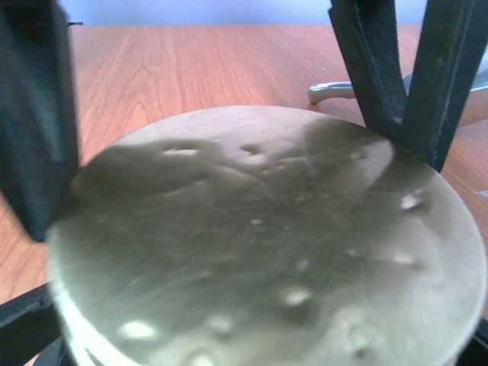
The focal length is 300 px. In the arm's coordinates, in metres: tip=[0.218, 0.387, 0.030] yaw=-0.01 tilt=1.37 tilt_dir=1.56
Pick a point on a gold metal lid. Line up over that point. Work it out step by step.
Gold metal lid: at (245, 235)
Where the gripper would land: (247, 288)
Gap right in the picture ≈ -0.001 m
Gap up in the picture ≈ -0.020 m (as if seen from straight overhead; perspective puts the point's pixel above the landing spot)
Picture right, in the arm's axes = (cos(yaw), sin(yaw)) = (cos(-0.01), sin(-0.01)) = (1.000, -0.010)
Picture up, in the arm's axes = (-sin(yaw), cos(yaw)) = (0.010, 1.000)
Move = gap right × picture right + gap up × picture up = -0.001 × (1.000, -0.010) + (-0.020) × (0.010, 1.000) = (-0.001, -0.020) m
Target = tip + move = (0.218, 0.387) + (-0.001, -0.020) = (0.217, 0.367) m
Length of the move = √((-0.001)² + (-0.020)²) = 0.02002 m
Lined up before moving (within 0.02 m)? 0.02002 ≥ 0.02, so no
